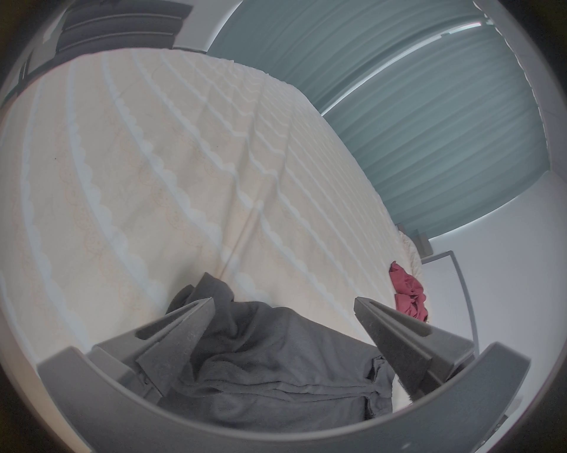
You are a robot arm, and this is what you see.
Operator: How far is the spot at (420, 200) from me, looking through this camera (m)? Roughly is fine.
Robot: ~1.26 m
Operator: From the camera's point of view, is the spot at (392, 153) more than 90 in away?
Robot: no
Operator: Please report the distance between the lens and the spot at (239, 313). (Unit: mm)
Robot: ~133 mm
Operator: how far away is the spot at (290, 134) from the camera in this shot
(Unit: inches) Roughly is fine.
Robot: ~16 in
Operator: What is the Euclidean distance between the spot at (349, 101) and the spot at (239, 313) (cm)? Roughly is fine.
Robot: ~161 cm
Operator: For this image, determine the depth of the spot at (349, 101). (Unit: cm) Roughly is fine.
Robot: ~103 cm
